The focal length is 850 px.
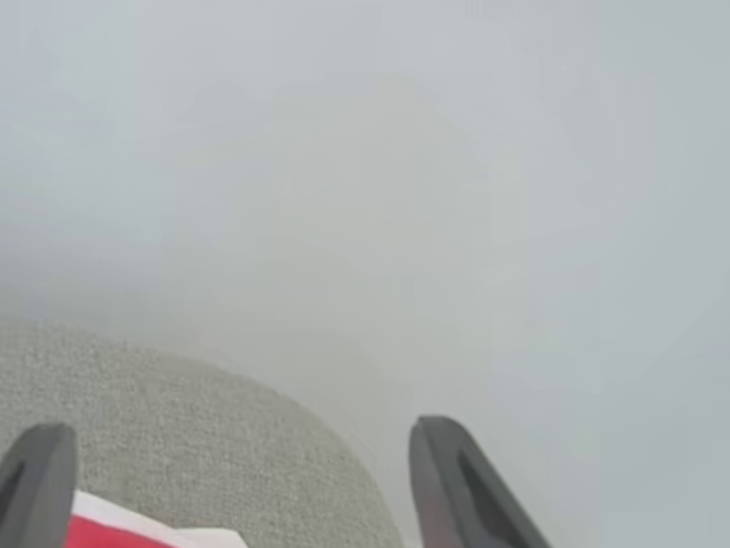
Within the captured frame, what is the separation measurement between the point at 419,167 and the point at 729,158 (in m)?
0.146

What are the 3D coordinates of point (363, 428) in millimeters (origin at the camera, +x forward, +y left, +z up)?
(488, 0, -90)

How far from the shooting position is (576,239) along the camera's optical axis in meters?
0.435

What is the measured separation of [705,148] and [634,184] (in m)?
0.033

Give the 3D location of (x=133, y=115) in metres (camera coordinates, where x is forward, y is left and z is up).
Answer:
(0.357, 0.096, 0.065)

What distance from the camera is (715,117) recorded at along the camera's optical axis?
407 millimetres

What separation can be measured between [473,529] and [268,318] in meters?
0.346

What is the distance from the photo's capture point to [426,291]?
0.437 metres

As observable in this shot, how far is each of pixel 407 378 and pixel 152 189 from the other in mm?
178

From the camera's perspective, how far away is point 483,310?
1.485ft

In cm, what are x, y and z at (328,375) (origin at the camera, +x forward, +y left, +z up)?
(45.9, 1.9, -5.5)

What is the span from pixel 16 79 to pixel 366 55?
14.1 centimetres

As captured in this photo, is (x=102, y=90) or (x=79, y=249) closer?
(x=102, y=90)

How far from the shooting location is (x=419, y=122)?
384 mm

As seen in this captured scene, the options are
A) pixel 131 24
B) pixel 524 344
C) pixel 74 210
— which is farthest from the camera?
pixel 524 344

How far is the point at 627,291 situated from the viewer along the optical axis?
0.460 metres

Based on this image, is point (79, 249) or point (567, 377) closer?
point (79, 249)

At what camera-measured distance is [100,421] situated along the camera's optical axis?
0.924ft

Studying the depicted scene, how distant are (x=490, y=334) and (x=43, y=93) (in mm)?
252

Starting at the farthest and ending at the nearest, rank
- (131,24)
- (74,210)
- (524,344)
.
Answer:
(524,344)
(74,210)
(131,24)

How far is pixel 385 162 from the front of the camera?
1.286 feet

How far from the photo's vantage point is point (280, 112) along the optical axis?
370mm
